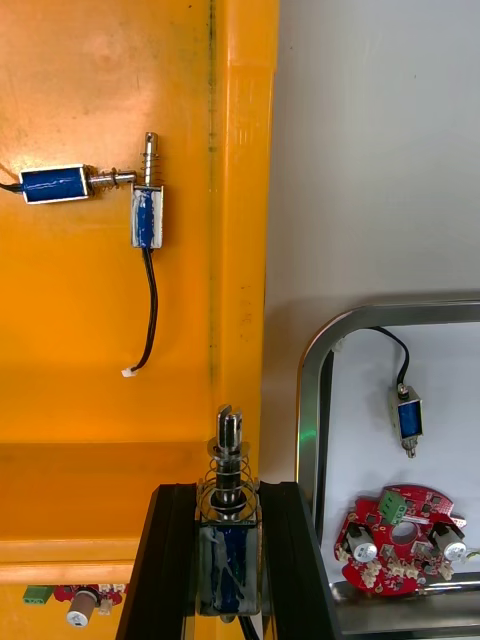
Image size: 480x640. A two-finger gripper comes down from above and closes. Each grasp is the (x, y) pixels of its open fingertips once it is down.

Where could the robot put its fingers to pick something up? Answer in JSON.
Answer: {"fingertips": [[371, 417], [430, 404]]}

